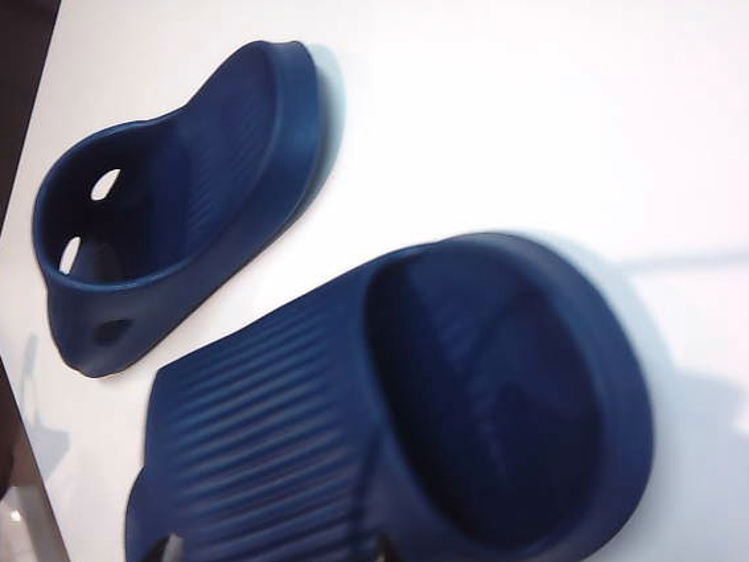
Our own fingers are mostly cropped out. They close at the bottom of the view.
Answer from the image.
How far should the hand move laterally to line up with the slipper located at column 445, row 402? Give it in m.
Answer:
right 0.041 m
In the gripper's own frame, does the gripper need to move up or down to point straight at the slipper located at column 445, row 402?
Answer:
down
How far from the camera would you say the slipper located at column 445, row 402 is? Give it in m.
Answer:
0.183 m
